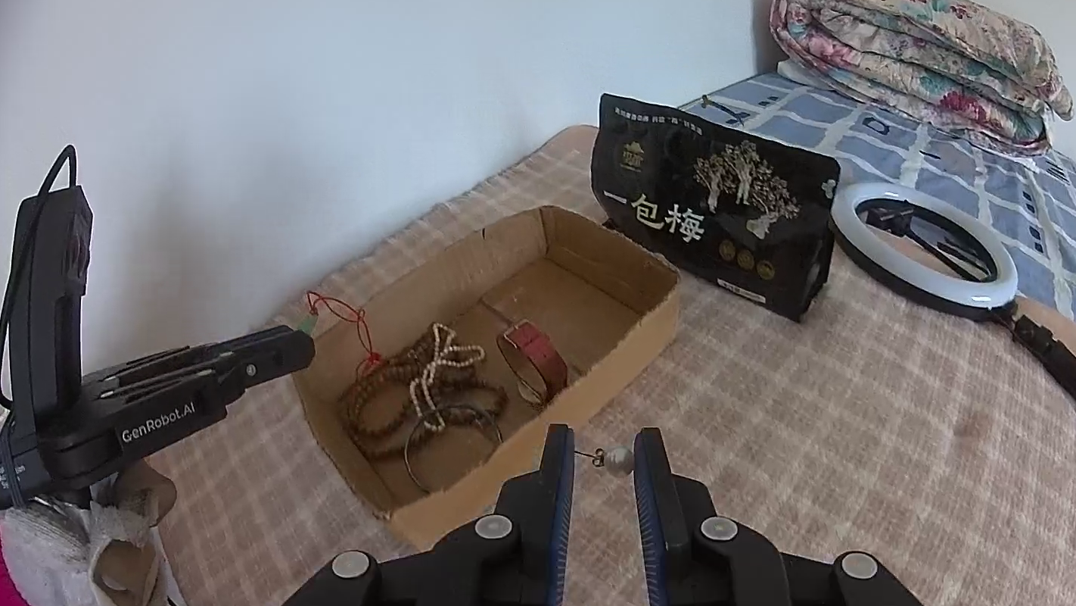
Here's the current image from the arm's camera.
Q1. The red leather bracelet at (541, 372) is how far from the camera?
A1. 29.1cm

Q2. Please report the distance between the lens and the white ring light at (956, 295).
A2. 34.7cm

